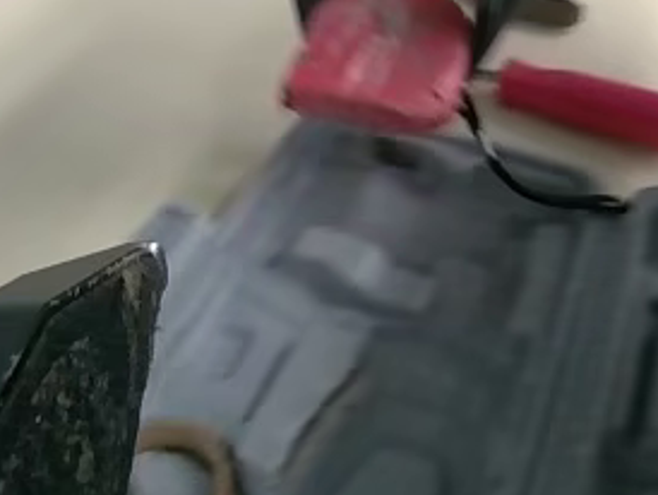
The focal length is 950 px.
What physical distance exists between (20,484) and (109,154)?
0.305 metres

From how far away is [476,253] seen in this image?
0.315 m

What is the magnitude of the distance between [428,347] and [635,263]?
0.253 ft

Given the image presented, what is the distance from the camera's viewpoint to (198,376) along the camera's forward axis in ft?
0.916

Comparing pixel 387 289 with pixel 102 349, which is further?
pixel 387 289

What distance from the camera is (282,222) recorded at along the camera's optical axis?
324mm

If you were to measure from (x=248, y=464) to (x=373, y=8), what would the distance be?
6.00 inches

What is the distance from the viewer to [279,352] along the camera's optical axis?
28.7 centimetres

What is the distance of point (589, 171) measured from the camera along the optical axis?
35.9cm

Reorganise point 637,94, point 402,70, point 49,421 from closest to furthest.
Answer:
point 49,421
point 402,70
point 637,94

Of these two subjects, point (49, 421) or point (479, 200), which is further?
point (479, 200)

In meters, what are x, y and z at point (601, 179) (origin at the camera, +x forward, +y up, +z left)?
(0.357, 0.026, -0.105)

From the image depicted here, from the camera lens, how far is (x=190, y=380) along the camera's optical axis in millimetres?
278

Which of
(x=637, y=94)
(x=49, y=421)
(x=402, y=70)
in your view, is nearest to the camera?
(x=49, y=421)

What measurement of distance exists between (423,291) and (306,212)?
52 millimetres

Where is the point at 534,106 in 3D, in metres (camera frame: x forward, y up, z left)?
(0.388, 0.058, -0.086)

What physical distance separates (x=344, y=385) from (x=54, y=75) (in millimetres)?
206

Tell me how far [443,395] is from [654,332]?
70mm

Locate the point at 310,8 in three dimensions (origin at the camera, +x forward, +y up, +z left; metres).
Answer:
(0.339, 0.086, 0.006)

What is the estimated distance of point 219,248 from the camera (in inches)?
12.37

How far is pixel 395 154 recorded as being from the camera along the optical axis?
352mm

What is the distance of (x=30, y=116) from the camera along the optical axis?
0.382m
